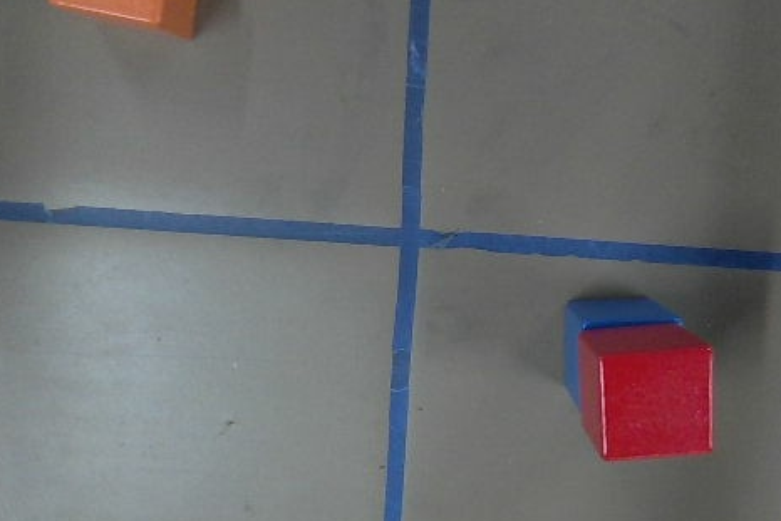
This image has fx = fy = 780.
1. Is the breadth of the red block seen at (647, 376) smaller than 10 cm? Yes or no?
yes
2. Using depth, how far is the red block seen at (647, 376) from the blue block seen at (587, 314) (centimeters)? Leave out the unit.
6.6
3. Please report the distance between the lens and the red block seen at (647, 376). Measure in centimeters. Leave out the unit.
33.5
